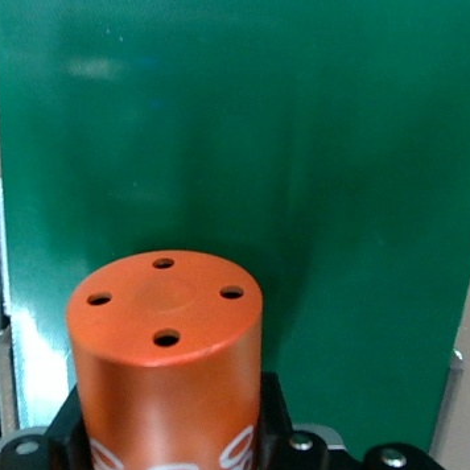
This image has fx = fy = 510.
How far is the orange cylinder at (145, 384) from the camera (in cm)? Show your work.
Physical size ≈ 4.2 cm
Opposite edges: (78, 384), (259, 384)
Size in the image = 259 - 78 = 181 px
Depth = focal length * physical size / size in the image = 510 * 4.2 / 181 = 11.8 cm
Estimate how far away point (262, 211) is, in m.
0.156
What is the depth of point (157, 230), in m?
0.158
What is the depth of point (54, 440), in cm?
12.0
